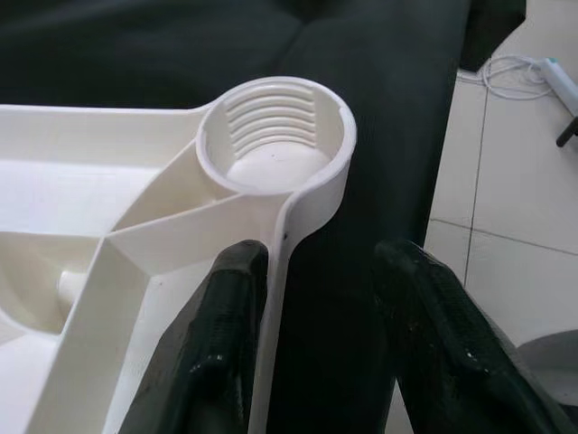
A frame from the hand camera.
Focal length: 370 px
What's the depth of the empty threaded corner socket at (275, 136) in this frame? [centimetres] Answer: 16.7 cm
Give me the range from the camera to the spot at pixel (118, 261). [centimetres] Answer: 13.1 cm
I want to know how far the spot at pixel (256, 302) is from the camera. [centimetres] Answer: 7.7 cm
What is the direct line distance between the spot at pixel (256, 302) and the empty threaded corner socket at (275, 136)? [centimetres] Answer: 10.5 cm
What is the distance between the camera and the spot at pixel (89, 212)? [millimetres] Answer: 164 mm
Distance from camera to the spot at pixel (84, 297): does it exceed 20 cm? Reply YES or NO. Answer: NO
